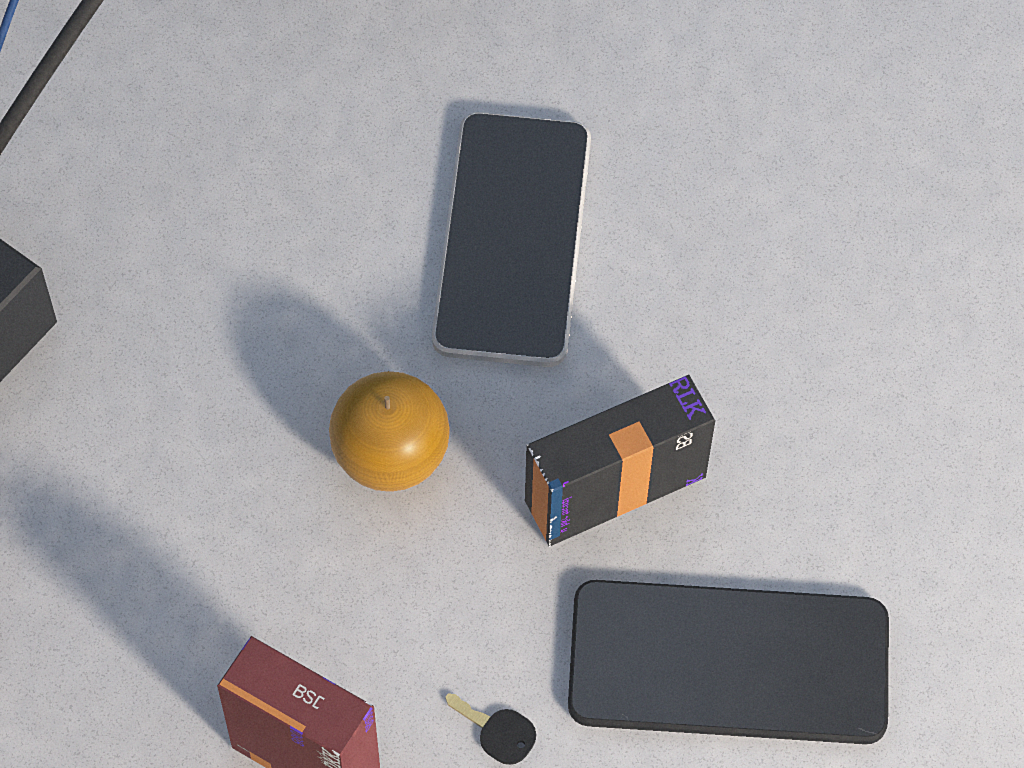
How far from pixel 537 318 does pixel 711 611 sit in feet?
0.600

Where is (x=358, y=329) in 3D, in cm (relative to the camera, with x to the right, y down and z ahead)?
(-7.9, -2.8, 148.5)

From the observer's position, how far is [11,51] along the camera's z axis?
1.558m

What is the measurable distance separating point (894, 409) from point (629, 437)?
163 millimetres

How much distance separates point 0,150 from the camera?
1351 mm

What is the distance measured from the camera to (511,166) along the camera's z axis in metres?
1.519

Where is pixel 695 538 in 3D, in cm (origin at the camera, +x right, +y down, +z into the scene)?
(9.2, 7.7, 143.4)

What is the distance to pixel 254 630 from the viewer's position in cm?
141.0

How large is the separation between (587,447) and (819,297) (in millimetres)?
185

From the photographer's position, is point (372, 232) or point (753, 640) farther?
point (372, 232)

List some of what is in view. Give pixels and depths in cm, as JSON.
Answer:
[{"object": "box", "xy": [294, 714], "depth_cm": 129.8}]

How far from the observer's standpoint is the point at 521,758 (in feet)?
4.523

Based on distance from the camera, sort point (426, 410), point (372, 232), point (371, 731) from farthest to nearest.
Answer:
point (372, 232) > point (426, 410) > point (371, 731)

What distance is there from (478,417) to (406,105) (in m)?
0.191

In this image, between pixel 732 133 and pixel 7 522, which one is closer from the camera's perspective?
pixel 7 522

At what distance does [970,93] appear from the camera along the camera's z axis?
1552 mm

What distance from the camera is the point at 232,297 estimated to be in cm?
149.2

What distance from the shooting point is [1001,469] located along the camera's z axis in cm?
145.2
